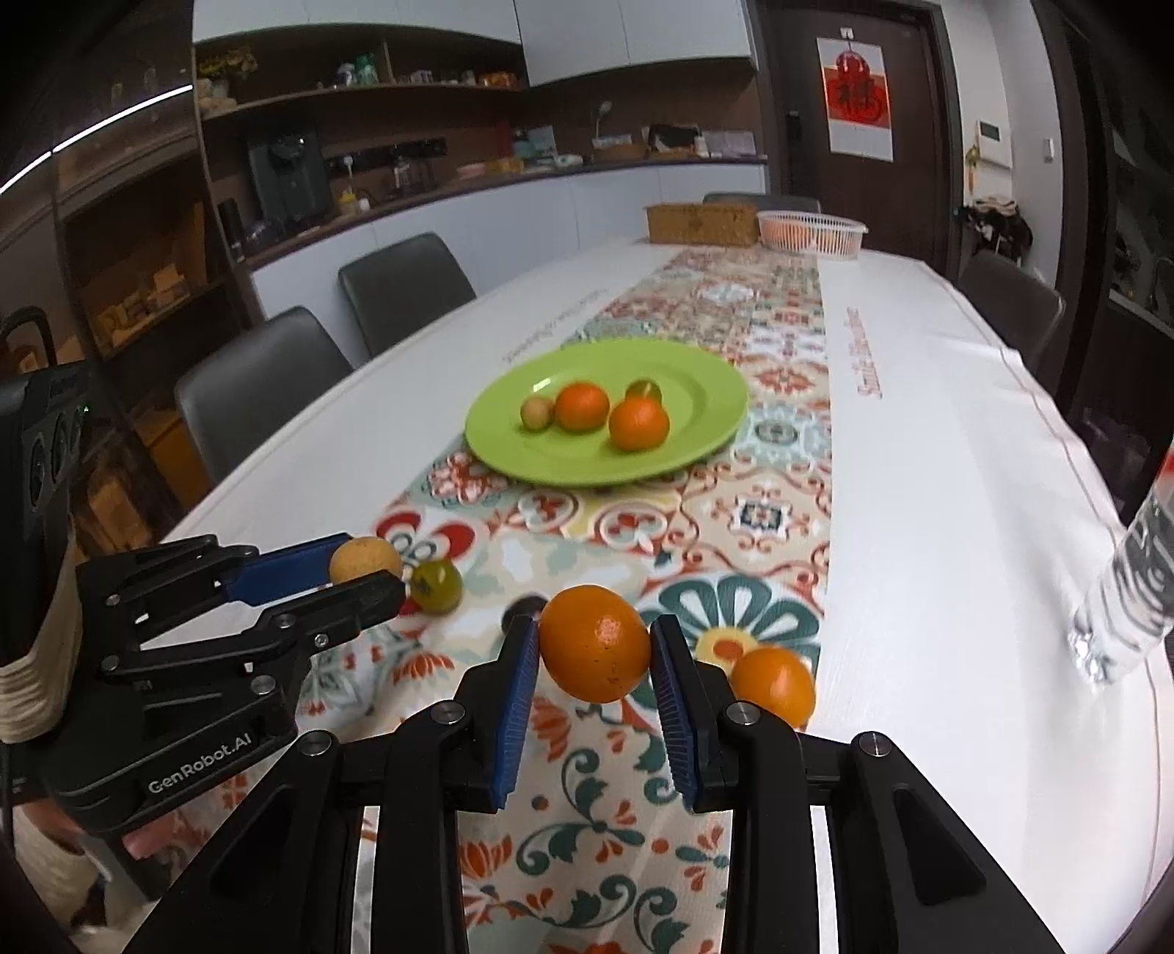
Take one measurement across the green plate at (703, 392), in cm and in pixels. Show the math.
Actual span ≈ 21.2 cm
Opposite edges: (465, 432), (747, 393)
Span in the image = √((747 - 465)² + (432 - 393)²) = 285 px
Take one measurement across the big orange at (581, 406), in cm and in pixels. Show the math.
Actual span ≈ 3.7 cm
Opposite edges: (581, 381), (581, 431)
Span in the image = 431 - 381 = 50 px
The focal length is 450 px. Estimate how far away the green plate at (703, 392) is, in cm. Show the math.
Depth = focal length · actual span / span in the image = 450 · 21.2 / 285 = 33.5 cm
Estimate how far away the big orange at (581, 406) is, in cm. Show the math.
Depth = focal length · actual span / span in the image = 450 · 3.7 / 50 = 33.3 cm
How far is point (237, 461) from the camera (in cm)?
67.3
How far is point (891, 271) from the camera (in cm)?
69.6
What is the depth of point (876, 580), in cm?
20.2
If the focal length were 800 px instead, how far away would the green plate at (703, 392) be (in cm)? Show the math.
Depth = focal length · actual span / span in the image = 800 · 21.2 / 285 = 59.5 cm
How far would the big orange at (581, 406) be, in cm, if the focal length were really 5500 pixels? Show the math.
Depth = focal length · actual span / span in the image = 5500 · 3.7 / 50 = 407.0 cm
